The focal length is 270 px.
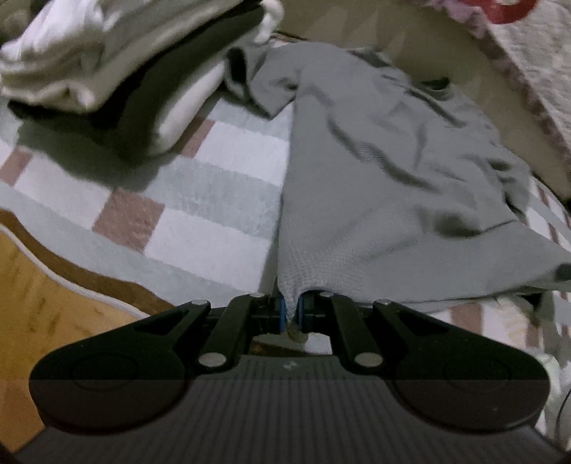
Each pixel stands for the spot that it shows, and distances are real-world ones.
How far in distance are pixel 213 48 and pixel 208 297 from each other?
293mm

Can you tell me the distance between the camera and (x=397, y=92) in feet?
1.388

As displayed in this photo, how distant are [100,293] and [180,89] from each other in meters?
0.223

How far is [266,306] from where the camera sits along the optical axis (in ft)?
0.335

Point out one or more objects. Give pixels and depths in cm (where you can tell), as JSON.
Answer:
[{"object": "checked rug", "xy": [199, 200], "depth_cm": 25.7}, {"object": "wood floor", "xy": [43, 286]}]

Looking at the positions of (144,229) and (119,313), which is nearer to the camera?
(119,313)

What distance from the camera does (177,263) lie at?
223 millimetres

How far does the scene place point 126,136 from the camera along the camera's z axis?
209 millimetres

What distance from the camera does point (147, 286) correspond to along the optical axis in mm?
207

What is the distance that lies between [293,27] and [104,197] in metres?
0.505

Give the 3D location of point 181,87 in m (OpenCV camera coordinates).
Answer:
(-0.115, -0.147, 0.248)

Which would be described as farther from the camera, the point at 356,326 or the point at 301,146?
the point at 301,146

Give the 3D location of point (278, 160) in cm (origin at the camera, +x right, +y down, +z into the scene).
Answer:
(-1.0, -7.1, 30.2)

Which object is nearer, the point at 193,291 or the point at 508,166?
the point at 193,291

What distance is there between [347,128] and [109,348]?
13.58 inches

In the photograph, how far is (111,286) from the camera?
0.196 m

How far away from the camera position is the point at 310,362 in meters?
0.061

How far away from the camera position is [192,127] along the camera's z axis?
11.81 inches
